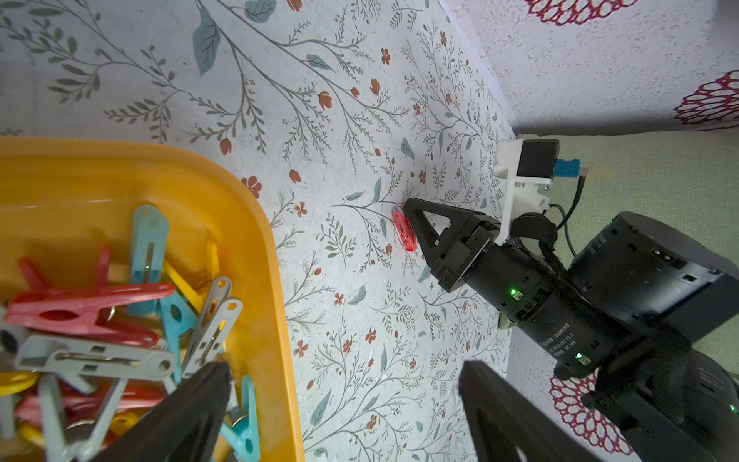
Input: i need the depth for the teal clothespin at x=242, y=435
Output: 0.169 m
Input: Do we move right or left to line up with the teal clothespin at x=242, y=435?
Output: left
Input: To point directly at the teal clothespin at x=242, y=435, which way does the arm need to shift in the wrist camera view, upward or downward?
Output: down
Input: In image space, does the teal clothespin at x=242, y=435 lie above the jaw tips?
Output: no
